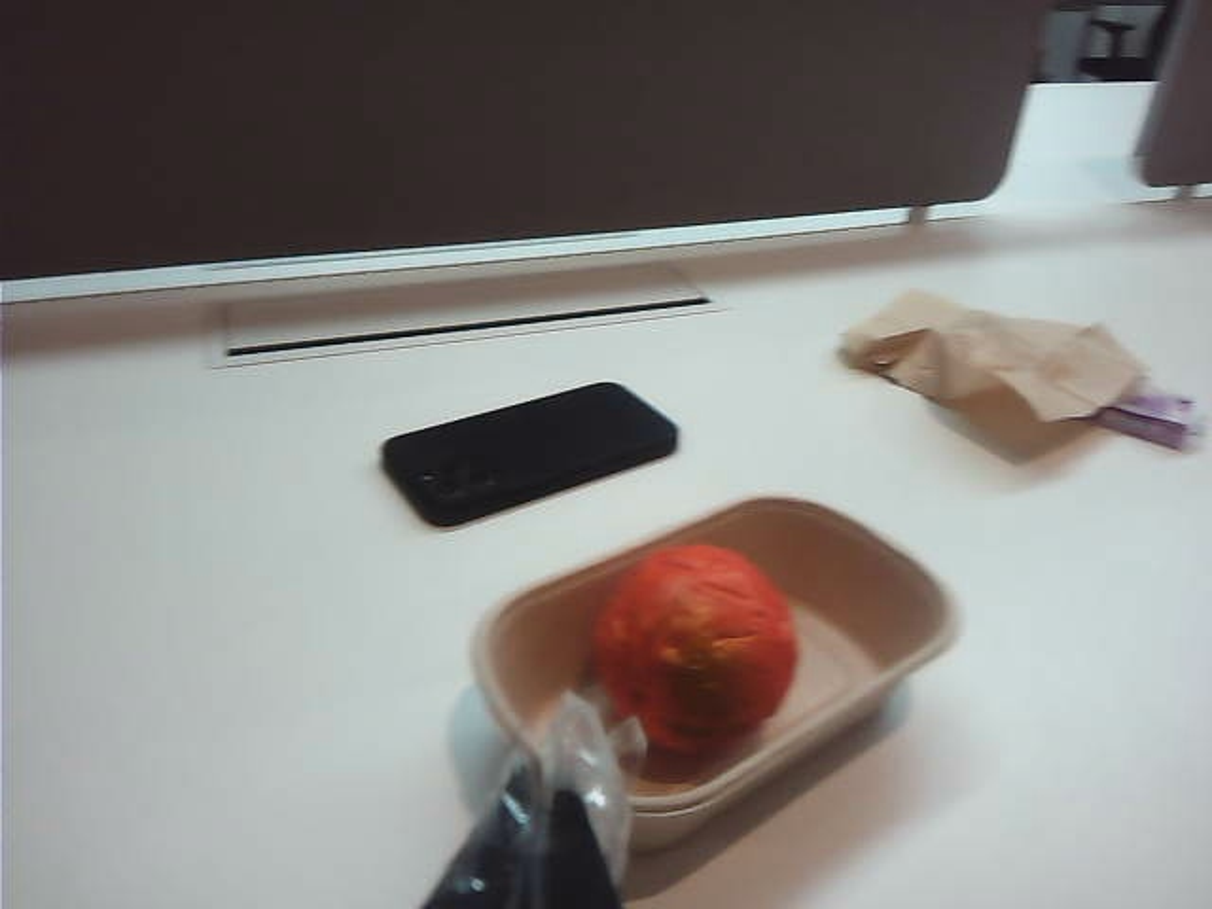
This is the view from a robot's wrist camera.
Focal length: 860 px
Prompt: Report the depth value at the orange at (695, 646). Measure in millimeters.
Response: 293 millimeters

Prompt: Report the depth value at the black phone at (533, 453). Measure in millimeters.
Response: 486 millimeters

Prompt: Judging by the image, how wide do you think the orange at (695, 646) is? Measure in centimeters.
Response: 7.4 centimeters

